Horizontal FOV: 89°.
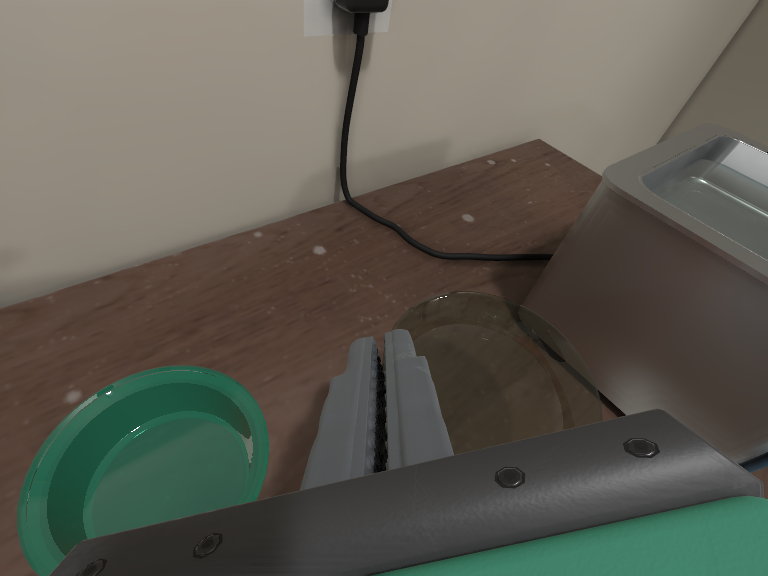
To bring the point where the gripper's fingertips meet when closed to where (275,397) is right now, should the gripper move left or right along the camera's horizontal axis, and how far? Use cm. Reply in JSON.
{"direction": "left", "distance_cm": 6.8}

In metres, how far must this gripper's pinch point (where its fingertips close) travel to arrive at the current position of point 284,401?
0.096

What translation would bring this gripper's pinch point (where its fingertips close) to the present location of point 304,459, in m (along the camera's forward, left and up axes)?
(0.041, 0.046, -0.066)

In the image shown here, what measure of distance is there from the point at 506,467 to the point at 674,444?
0.025m

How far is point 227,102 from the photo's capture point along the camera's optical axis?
0.912 ft

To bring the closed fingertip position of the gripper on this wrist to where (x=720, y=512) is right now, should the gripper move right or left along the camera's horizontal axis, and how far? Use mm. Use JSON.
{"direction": "right", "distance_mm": 40}

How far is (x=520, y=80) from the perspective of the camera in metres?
0.477

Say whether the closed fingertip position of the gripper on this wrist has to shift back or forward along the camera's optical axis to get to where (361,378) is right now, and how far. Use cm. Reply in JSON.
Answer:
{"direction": "back", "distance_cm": 4.4}

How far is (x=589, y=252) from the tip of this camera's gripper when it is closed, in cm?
15.2

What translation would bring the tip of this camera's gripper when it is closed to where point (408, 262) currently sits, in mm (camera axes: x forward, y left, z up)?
(165, -21, 55)

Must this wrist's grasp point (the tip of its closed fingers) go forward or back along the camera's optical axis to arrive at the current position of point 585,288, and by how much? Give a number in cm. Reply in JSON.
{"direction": "forward", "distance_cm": 7.4}

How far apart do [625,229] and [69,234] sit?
0.357m

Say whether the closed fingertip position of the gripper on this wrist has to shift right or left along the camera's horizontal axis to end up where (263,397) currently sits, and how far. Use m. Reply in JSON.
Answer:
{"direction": "left", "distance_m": 0.076}

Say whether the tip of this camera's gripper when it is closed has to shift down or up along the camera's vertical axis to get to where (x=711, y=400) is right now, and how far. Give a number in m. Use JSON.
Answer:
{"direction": "down", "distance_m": 0.031}

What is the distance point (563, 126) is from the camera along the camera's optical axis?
0.630 meters

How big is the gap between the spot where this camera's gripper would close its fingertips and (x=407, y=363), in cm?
4.5

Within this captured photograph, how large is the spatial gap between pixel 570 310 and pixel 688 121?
1.023 meters

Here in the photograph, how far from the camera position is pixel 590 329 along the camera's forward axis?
0.869ft

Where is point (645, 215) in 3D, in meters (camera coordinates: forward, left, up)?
(0.212, -0.141, 0.039)

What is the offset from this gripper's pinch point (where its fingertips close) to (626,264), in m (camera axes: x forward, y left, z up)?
(0.047, -0.142, 0.046)
